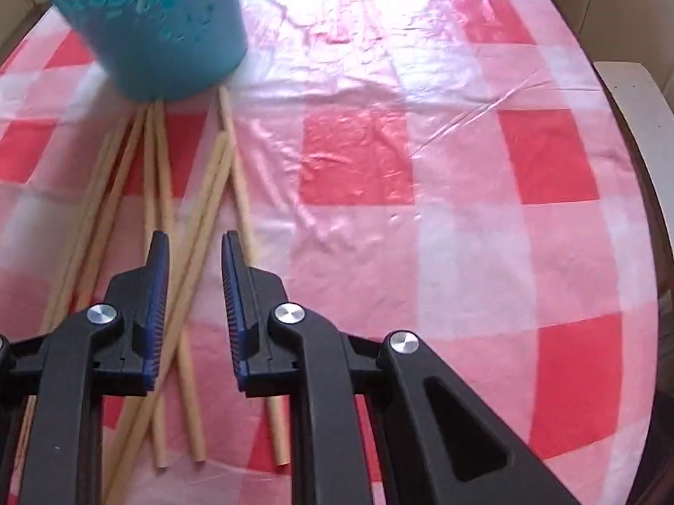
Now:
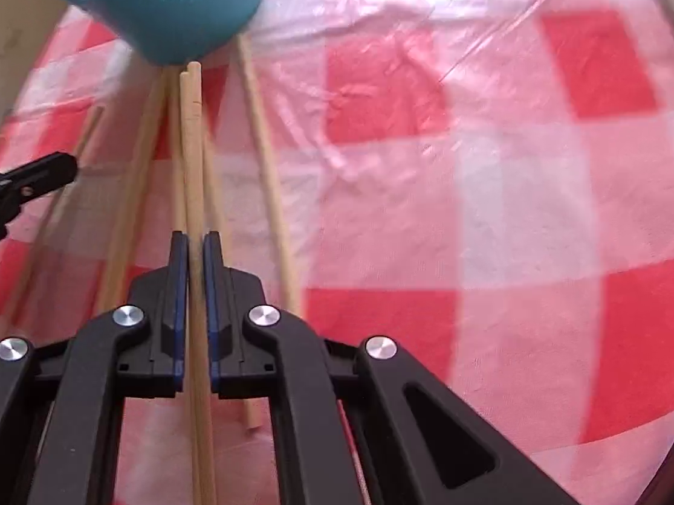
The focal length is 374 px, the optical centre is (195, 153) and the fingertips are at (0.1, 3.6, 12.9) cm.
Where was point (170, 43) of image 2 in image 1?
[152, 81]
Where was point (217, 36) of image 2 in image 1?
[196, 83]
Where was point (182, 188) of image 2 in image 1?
[152, 226]
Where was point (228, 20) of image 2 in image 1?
[211, 70]
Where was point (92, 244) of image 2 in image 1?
[48, 270]
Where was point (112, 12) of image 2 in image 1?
[106, 39]
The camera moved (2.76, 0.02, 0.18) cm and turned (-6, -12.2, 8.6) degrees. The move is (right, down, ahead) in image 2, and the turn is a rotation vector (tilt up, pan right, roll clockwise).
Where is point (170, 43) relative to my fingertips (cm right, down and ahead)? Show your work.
In image 1: (152, 81)
Lens distortion: small
With the camera's turn undone = (152, 81) rotated by (6, 12.2, -8.6) degrees = (218, 41)
Parallax in x = 218 - 170 = 48 px
Pixels from centre = 218 - 195 = 23 px
Depth = (focal length · move right - pixels from centre · move ahead) / parallax = (374 · 2.76 - 23 · 0.18) / 48 = (1032.24 - 4.14) / 48 = 1028.1 / 48 = 21.4 cm
Right of the camera ≈ -1.5 cm
Down from the camera ≈ -6.6 cm
Offset = (right, down, depth) - fingertips = (-1.5, -6.6, 21.4) - (0.1, 3.6, 12.9) = (-1.6, -10.2, 8.5) cm
Between the fingers? no
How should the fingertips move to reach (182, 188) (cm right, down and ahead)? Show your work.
In image 1: (152, 226)
Lens distortion: small
With the camera's turn undone = (152, 226) rotated by (6, 12.2, -8.6) degrees = (240, 186)
Parallax in x = 240 - 182 = 58 px
Pixels from centre = 240 - 195 = 45 px
Depth = (focal length · move right - pixels from centre · move ahead) / parallax = (374 · 2.76 - 45 · 0.18) / 58 = (1032.24 - 8.1) / 58 = 1024.14 / 58 = 17.7 cm
Right of the camera = (x - centre x) · depth / focal length = (182 - 195) · 17.7 / 374 = -0.6 cm
Down from the camera = (y - centre y) · depth / focal length = (188 - 153) · 17.7 / 374 = 1.7 cm
Offset = (right, down, depth) - fingertips = (-0.6, 1.7, 17.7) - (0.1, 3.6, 12.9) = (-0.7, -1.9, 4.8) cm
Between the fingers? no
